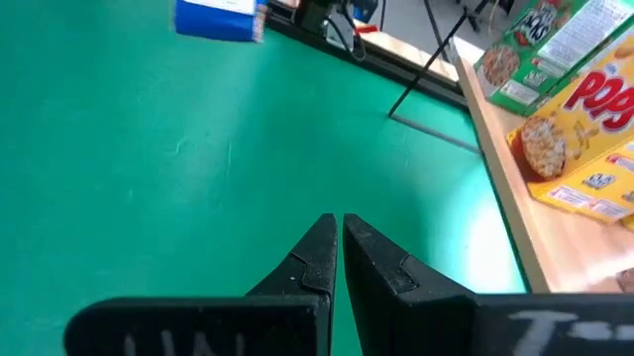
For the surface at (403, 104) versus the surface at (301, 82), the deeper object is the surface at (403, 104).
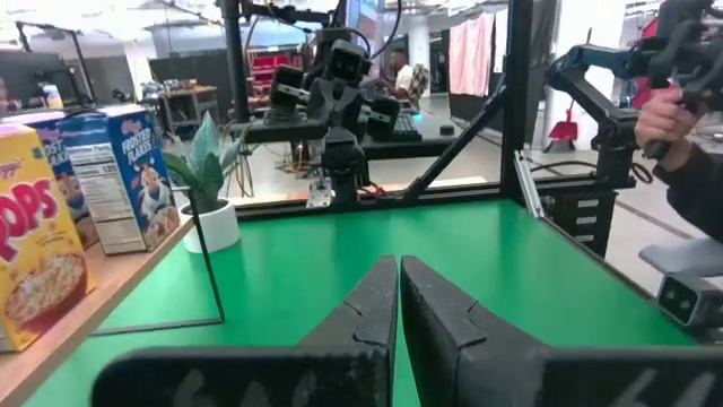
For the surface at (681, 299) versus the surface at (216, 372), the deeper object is the surface at (681, 299).
